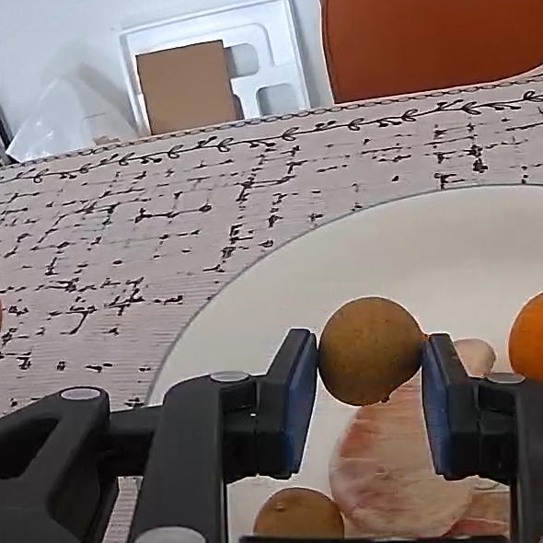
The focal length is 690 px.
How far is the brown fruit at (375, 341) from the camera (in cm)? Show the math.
Actual size: about 2.2 cm
Opposite edges: (328, 389), (406, 311)
Size in pixels = sqrt((406 - 328)^2 + (389 - 311)^2) = 110 px
Distance from the camera = focal length * actual size / size in pixels = 690 * 2.2 / 110 = 13.8 cm
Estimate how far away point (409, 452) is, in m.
0.187
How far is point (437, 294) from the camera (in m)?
0.268
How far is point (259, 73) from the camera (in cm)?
172.5
